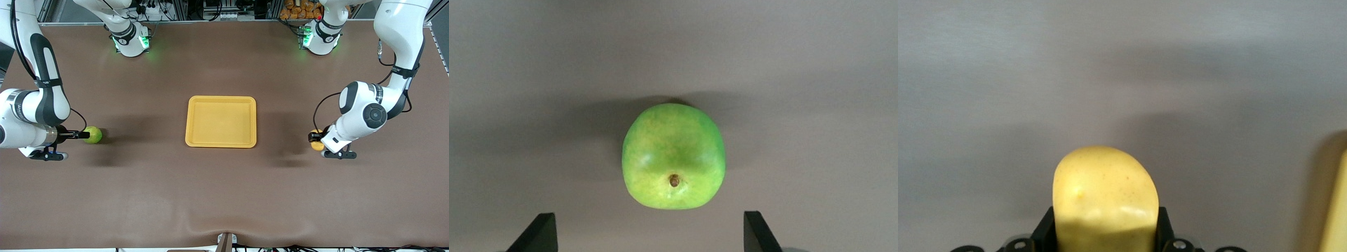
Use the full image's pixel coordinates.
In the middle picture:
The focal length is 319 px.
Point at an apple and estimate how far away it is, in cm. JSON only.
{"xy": [673, 156], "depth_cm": 21.7}
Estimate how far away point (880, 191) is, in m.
0.312
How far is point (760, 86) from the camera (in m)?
0.263
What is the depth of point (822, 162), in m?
0.296
